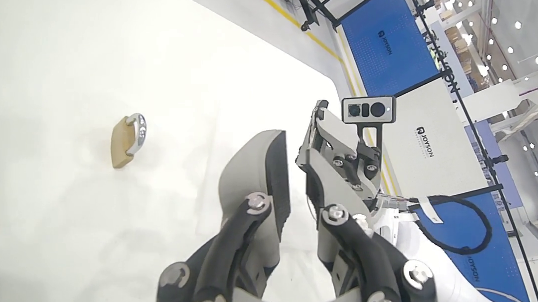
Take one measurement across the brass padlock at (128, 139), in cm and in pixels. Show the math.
Physical size ≈ 4.3 cm
Edges: (128, 116), (128, 162)
Apparent size = 162 - 116 = 46 px
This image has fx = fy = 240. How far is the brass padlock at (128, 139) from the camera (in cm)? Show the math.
Distance from the camera = focal length * physical size / apparent size = 240 * 4.3 / 46 = 22.4 cm
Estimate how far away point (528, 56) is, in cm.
414.5
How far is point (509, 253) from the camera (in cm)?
236.0
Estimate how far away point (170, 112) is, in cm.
29.9
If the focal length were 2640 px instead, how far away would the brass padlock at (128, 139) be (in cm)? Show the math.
Distance from the camera = focal length * physical size / apparent size = 2640 * 4.3 / 46 = 246.8 cm
